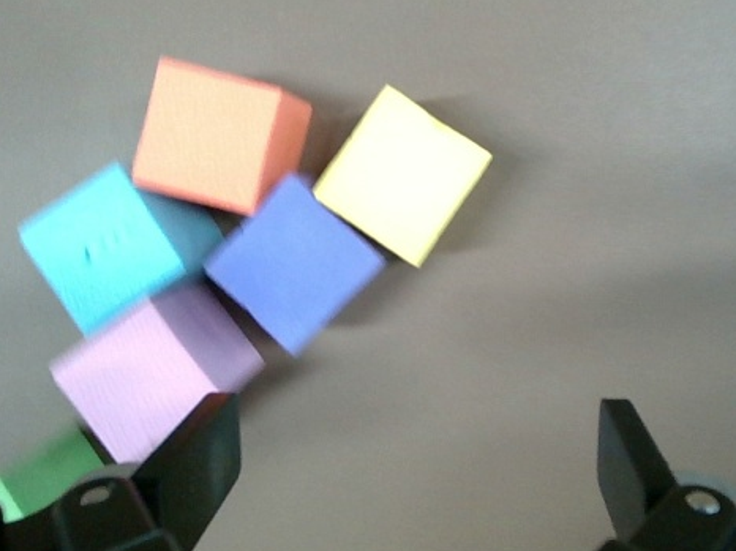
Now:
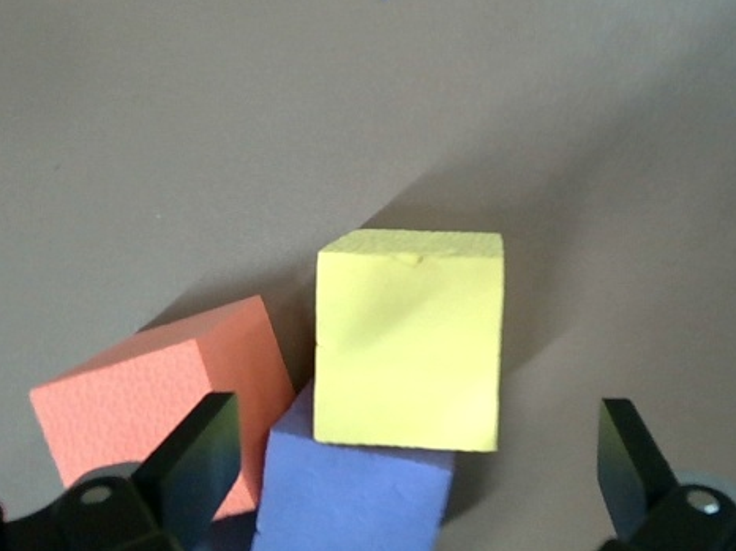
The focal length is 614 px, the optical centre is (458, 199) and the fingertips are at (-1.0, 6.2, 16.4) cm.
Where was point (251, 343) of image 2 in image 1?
[293, 128]
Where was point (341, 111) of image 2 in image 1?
[438, 24]
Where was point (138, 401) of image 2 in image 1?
[222, 107]
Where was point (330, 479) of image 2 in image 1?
[306, 223]
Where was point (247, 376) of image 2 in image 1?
[285, 141]
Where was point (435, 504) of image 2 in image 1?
[358, 275]
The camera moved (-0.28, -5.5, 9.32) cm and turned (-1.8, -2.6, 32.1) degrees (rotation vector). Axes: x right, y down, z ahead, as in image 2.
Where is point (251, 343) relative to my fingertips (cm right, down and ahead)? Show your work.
Same point in image 1: (293, 128)
Lens distortion: small
Corrected for the turn = (293, 128) rotated by (1.8, 2.6, -32.1) degrees = (303, 201)
Parallax in y = 201 - 343 = -142 px
Pixels from centre = 201 - 199 = 2 px
Depth = (focal length · move down - pixels from centre · move ahead) / parallax = (614 · (-5.5) - 2 · 9.32) / (-142) = (-3377 - 18.64) / (-142) = -3395.64 / (-142) = 23.9 cm
Right of the camera = (x - centre x) · depth / focal length = (251 - 458) · 23.9 / 614 = -8.1 cm
Down from the camera = (y - centre y) · depth / focal length = (343 - 199) · 23.9 / 614 = 5.6 cm
Offset = (right, down, depth) - fingertips = (-8.1, 5.6, 23.9) - (-1.0, 6.2, 16.4) = (-7.1, -0.6, 7.5) cm
Between the fingers? no
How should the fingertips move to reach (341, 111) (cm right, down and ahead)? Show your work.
Same point in image 1: (438, 24)
Lens distortion: small
Corrected for the turn = (438, 24) rotated by (1.8, 2.6, -32.1) degrees = (369, 35)
Parallax in y = 35 - 111 = -76 px
Pixels from centre = 35 - 199 = -164 px
Depth = (focal length · move down - pixels from centre · move ahead) / parallax = (614 · (-5.5) - (-164) · 9.32) / (-76) = (-3377 - (-1528.48)) / (-76) = -1848.52 / (-76) = 24.3 cm
Right of the camera = (x - centre x) · depth / focal length = (341 - 458) · 24.3 / 614 = -4.6 cm
Down from the camera = (y - centre y) · depth / focal length = (111 - 199) · 24.3 / 614 = -3.5 cm
Offset = (right, down, depth) - fingertips = (-4.6, -3.5, 24.3) - (-1.0, 6.2, 16.4) = (-3.6, -9.7, 7.9) cm
Between the fingers? no
